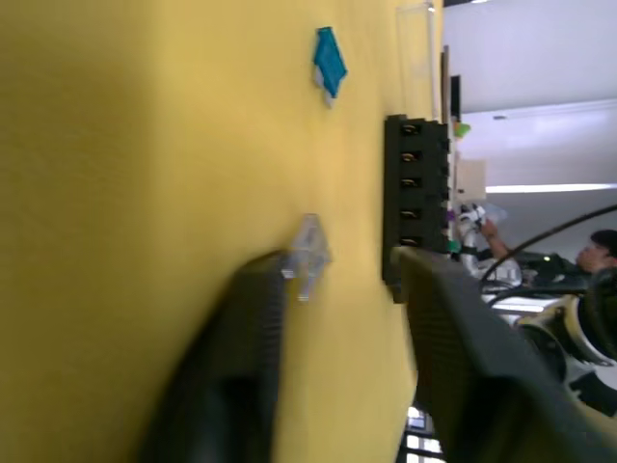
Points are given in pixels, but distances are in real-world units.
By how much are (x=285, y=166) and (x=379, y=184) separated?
11.2 centimetres

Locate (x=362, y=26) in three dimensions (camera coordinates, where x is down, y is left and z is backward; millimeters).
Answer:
(-97, -27, -181)

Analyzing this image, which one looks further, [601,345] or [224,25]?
[601,345]

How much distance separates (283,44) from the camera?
10.1cm

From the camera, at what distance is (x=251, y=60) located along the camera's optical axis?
0.085 m

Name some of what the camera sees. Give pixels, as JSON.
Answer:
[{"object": "clear cover", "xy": [416, 40]}, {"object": "grey-white fuse", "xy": [308, 257]}]

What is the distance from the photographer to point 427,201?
20.5 centimetres

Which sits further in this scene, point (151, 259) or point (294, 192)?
point (294, 192)

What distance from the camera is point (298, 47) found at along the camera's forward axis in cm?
11.0

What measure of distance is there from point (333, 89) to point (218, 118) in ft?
0.219

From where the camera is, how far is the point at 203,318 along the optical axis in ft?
0.214

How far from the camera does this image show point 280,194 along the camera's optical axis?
95mm

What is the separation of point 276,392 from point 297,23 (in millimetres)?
99

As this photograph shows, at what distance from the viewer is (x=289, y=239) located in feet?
0.328

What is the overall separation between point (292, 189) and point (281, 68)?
0.032 meters

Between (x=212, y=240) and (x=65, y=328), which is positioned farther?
(x=212, y=240)

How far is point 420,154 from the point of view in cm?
21.2

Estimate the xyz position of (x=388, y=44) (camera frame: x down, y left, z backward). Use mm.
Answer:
(-118, -53, -242)
